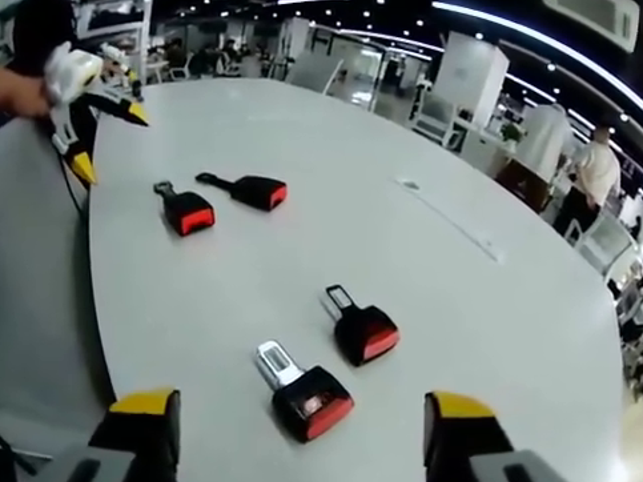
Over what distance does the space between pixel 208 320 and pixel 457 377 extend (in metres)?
0.256

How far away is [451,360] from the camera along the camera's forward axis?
259mm

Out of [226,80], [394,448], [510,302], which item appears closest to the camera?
[394,448]

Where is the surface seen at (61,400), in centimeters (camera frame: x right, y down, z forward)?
(-20.6, 12.2, 12.4)

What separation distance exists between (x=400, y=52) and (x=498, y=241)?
5813 mm

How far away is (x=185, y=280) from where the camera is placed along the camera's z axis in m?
0.263

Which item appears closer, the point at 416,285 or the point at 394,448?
the point at 394,448

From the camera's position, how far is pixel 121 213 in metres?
0.322

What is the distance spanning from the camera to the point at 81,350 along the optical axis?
0.573ft

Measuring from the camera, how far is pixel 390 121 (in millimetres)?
1207

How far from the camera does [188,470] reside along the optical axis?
129mm

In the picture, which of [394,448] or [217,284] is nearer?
[394,448]

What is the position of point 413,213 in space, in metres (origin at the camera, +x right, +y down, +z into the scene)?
(0.167, -0.052, 0.492)

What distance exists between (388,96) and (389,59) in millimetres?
872

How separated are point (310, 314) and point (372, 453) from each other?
5.62 inches

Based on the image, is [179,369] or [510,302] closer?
[179,369]

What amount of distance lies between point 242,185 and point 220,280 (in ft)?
0.557

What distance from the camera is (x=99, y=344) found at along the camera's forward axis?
0.190m

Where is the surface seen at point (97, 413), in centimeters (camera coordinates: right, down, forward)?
(-17.3, 13.2, 13.7)

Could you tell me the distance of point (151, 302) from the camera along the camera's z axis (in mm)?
230

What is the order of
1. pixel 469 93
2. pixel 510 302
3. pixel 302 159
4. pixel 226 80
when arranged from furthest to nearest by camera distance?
pixel 469 93
pixel 226 80
pixel 302 159
pixel 510 302

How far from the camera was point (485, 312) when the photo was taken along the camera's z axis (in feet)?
1.091

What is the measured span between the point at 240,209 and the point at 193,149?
25.4cm
